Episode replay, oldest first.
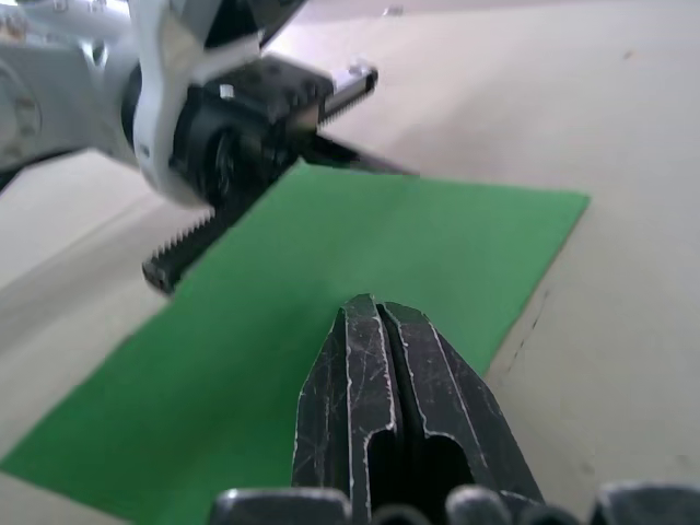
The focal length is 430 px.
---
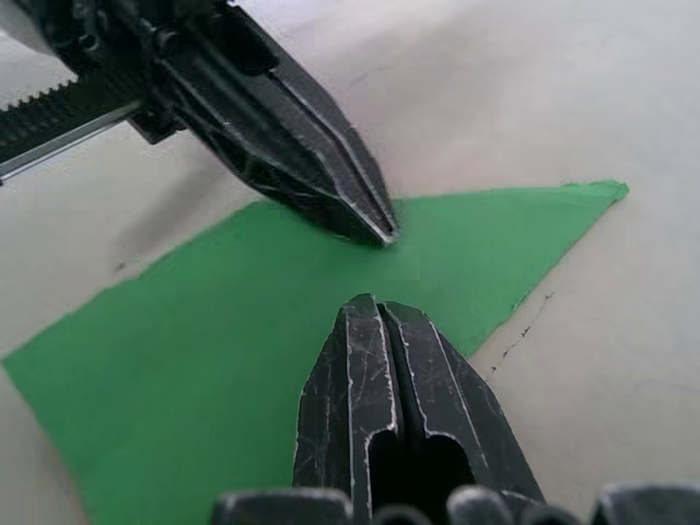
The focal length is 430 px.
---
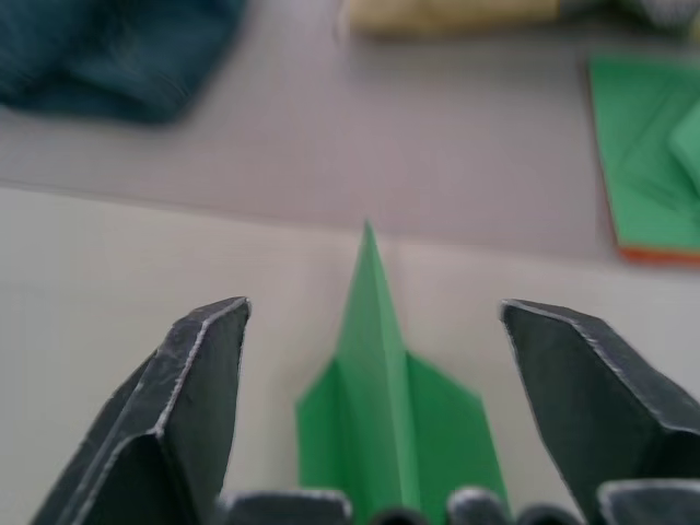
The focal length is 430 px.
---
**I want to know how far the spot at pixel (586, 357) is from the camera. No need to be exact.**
Roughly 0.07 meters

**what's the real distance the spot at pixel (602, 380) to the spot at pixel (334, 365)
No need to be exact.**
Roughly 0.12 meters

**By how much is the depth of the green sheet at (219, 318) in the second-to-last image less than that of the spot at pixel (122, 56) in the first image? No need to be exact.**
0.05 meters

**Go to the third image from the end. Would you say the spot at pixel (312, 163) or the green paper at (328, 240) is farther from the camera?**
The spot at pixel (312, 163)

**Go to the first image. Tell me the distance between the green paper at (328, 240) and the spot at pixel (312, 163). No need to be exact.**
Roughly 0.04 meters

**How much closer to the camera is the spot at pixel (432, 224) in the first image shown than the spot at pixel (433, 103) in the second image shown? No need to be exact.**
0.03 meters

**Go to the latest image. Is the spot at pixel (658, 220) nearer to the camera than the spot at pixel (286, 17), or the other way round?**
The spot at pixel (658, 220)

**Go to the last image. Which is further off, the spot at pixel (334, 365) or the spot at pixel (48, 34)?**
The spot at pixel (48, 34)

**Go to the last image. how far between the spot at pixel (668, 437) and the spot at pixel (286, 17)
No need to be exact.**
Roughly 0.34 meters

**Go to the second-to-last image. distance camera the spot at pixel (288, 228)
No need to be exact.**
Roughly 0.13 meters

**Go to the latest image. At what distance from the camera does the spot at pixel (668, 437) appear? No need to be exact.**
Roughly 0.06 meters

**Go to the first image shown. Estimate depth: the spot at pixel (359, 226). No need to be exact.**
Roughly 0.13 meters

